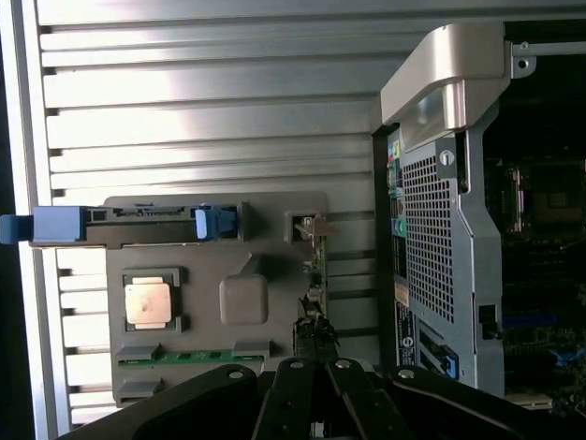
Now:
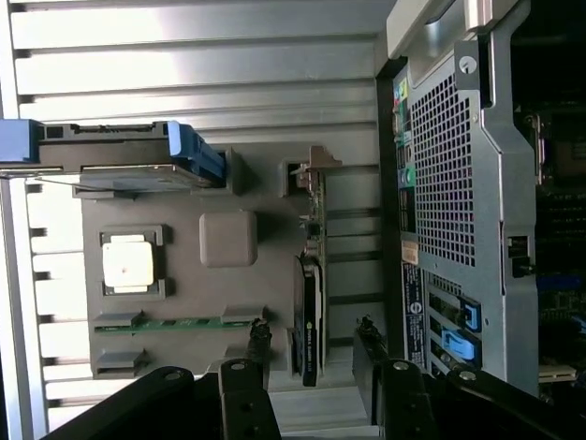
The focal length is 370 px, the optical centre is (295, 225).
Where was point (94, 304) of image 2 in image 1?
[116, 339]
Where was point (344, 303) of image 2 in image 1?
[342, 336]
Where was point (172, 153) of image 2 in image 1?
[199, 236]
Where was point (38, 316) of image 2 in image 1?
[65, 348]
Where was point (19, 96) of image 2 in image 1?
[49, 150]
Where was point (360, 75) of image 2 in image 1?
[358, 130]
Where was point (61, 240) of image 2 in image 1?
[86, 279]
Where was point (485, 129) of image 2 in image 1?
[461, 212]
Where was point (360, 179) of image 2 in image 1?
[358, 224]
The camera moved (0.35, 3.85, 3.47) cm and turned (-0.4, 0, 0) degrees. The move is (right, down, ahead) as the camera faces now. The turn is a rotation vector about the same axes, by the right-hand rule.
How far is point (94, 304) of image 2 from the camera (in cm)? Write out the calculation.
Same point in image 1: (116, 339)
Lens distortion: small
Corrected for the turn = (116, 339) rotated by (0.4, 0, 0) degrees = (116, 336)
Disparity in y = 336 - 304 = 32 px
Pixels from centre = 336 - 225 = 111 px
Depth = (focal length * move down - pixels from centre * move ahead) / disparity = (370 * 3.85 - 111 * 3.47) / 32 = (1424.5 - 385.17) / 32 = 1039.33 / 32 = 32.5 cm
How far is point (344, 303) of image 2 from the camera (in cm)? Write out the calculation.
Same point in image 1: (342, 336)
Lens distortion: small
Corrected for the turn = (342, 336) rotated by (0.4, 0, 0) degrees = (342, 333)
Disparity in y = 333 - 303 = 30 px
Pixels from centre = 333 - 225 = 108 px
Depth = (focal length * move down - pixels from centre * move ahead) / disparity = (370 * 3.85 - 108 * 3.47) / 30 = (1424.5 - 374.76) / 30 = 1049.74 / 30 = 35.0 cm
